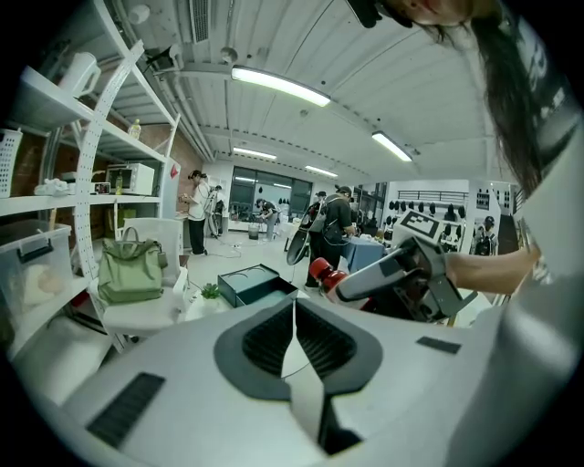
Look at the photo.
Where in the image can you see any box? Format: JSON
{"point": [254, 285]}
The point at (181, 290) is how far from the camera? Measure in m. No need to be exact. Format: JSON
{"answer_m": 0.6}
